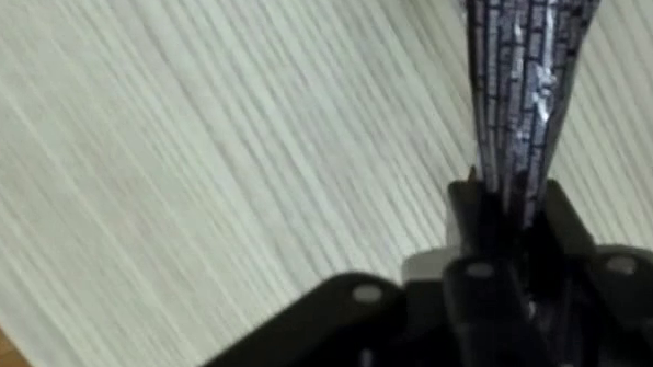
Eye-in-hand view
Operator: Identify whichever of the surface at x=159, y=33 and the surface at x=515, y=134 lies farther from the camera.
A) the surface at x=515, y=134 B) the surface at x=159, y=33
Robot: B
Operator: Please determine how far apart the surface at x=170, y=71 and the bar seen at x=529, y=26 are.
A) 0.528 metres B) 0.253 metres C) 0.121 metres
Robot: C
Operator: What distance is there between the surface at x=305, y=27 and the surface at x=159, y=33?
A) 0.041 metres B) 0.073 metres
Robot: A
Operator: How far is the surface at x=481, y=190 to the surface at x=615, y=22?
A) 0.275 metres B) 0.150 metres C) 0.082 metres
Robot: C
